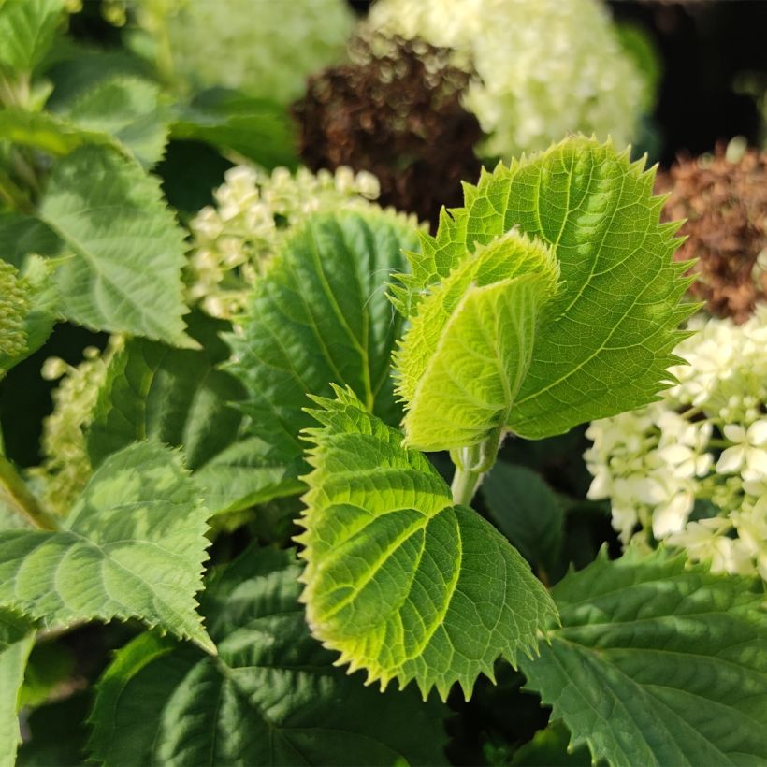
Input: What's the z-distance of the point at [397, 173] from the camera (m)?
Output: 0.493 m.
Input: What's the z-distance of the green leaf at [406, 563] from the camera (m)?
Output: 0.308 m.
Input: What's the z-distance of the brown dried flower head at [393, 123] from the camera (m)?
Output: 0.499 m.
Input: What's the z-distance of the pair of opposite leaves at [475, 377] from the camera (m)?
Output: 0.305 m.
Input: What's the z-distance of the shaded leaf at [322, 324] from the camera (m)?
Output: 0.379 m.
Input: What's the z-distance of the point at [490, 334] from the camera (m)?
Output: 0.296 m.
